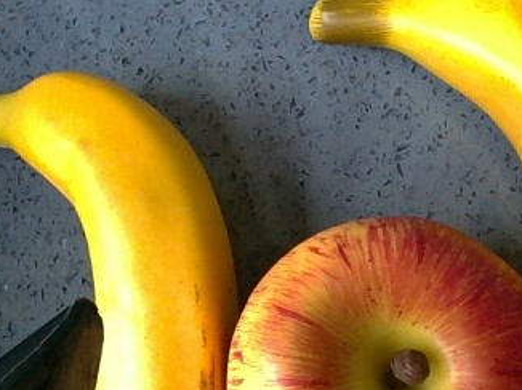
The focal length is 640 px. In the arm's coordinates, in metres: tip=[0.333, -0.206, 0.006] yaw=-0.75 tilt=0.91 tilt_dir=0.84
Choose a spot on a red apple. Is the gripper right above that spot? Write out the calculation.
Red apple: pixel (399, 378)
Spot straight below the gripper: (343, 340)
Error right in the picture ≈ 0.010 m
Error up in the picture ≈ -0.007 m
Picture right, in the arm's axes = (cos(yaw), sin(yaw)) = (cos(-0.75), sin(-0.75)) = (0.732, -0.682)
Picture up, in the arm's axes = (-sin(yaw), cos(yaw)) = (0.682, 0.732)
Move = error right × picture right + error up × picture up = 0.010 × (0.732, -0.682) + (-0.007) × (0.682, 0.732) = (0.003, -0.012) m
New position = tip + move = (0.333, -0.206) + (0.003, -0.012) = (0.336, -0.218) m
Length of the move = √(0.003² + (-0.012)²) = 0.012 m
Lined up (within 0.02 m)? 0.012 < 0.02, so yes
